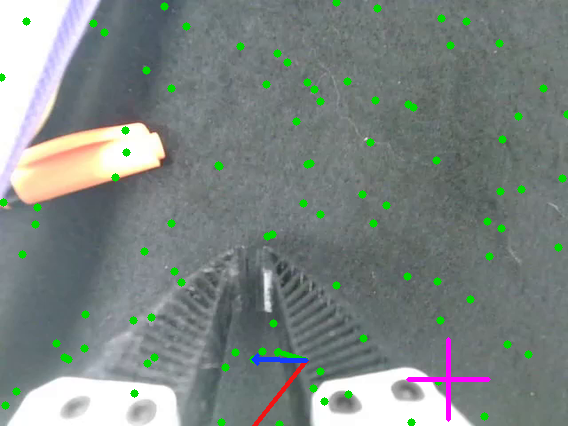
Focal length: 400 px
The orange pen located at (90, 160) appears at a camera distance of 5.3 inches.
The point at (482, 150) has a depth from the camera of 6.5 inches.
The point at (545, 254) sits 6.7 inches from the camera.
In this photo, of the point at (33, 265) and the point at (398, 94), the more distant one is the point at (398, 94).
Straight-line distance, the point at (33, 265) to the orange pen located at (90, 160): 1.6 inches.
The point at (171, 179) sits 5.7 inches from the camera.
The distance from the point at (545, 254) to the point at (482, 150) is 2.1 inches.
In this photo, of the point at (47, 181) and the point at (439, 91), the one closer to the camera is the point at (47, 181).
